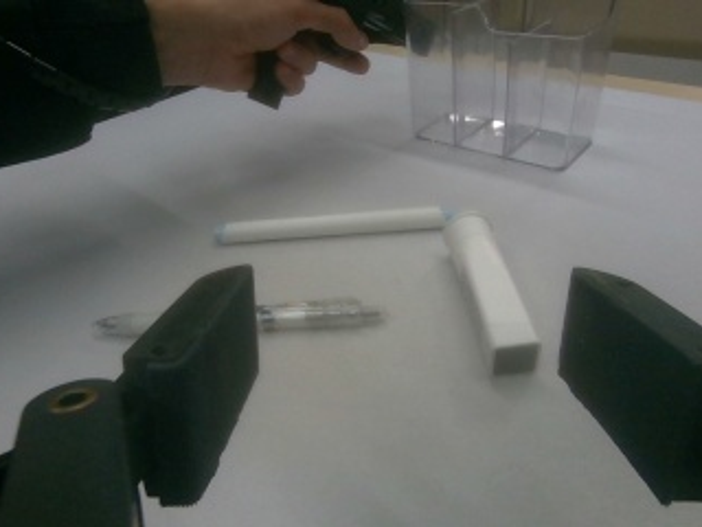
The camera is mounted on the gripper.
### Report the depth value at point column 639, row 53. I need it in mm.
1471

### Guess how far point column 338, row 497 is from the lens. I need it in mm.
167

### Which is closest to the camera between point column 578, row 326 and point column 542, row 227?
point column 578, row 326

### how much behind point column 385, row 216 is point column 69, row 176
I need it in mm.
129

### Give me the depth of point column 395, row 312. I need it in mm.
236

